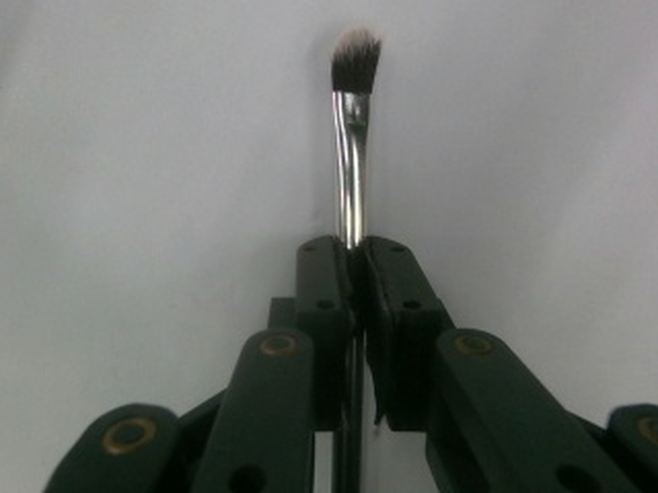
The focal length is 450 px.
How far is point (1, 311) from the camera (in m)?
0.104
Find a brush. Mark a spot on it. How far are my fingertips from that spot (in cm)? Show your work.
Where the fingertips would meet: at (347, 276), depth: about 11.4 cm
Brush: at (358, 48), depth: about 8.7 cm
Ahead = object depth - fingertip depth = 8.7 - 11.4 = -2.7 cm
Right of the fingertips: about 0.0 cm
Down from the fingertips: about -4.6 cm
Distance = sqrt(ahead^2 + right^2 + down^2) = sqrt((-2.7)^2 + 0.0^2 + (-4.6)^2) = 5.3 cm
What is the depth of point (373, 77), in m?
0.097
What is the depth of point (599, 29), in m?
0.102
